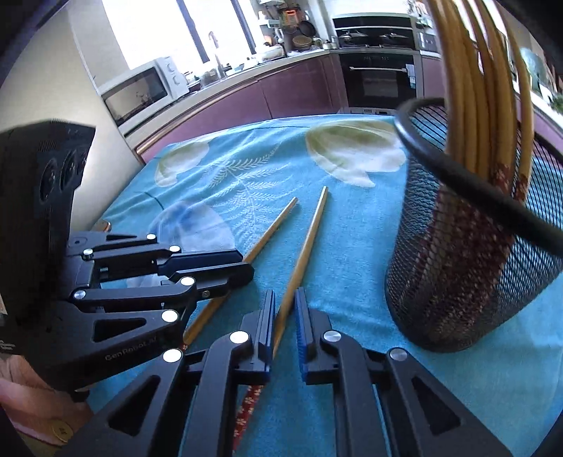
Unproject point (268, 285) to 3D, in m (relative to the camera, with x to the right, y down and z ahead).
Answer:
(-0.009, 0.027, 0.141)

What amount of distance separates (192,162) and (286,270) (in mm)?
268

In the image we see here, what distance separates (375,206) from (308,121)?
0.18 metres

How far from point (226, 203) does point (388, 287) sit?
0.551 feet

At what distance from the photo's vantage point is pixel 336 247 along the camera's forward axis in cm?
14.5

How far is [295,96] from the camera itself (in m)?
1.19

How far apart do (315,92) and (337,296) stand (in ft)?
6.06

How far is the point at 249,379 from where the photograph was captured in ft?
0.22

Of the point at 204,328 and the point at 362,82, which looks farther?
the point at 362,82

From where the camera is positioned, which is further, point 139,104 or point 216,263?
point 139,104

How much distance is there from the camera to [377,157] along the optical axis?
0.636 ft

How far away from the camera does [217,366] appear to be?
0.201 feet

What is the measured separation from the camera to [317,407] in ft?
0.28

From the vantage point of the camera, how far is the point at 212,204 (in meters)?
0.22

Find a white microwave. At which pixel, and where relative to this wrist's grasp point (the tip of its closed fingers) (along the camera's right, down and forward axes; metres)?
[140, 91], offset (-0.563, -0.642, 0.428)

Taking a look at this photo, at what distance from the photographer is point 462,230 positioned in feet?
0.20

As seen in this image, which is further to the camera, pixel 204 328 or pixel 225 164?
pixel 225 164

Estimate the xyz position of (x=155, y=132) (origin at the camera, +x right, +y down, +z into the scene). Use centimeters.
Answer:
(-39.8, -35.1, 52.5)
